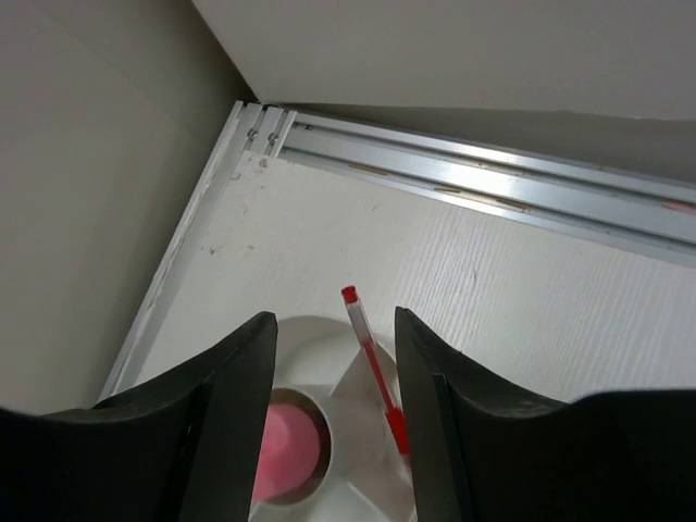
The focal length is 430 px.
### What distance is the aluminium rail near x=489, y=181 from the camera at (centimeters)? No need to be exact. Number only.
36

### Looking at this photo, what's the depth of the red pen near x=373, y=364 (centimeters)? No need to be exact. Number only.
24

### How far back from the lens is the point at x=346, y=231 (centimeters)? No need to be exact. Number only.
38

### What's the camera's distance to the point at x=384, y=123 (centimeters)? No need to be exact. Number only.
42

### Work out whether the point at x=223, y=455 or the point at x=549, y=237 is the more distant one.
point at x=549, y=237

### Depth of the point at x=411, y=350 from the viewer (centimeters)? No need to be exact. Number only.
11

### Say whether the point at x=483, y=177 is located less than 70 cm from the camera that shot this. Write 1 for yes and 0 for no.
1

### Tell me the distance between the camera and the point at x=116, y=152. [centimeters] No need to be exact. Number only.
40

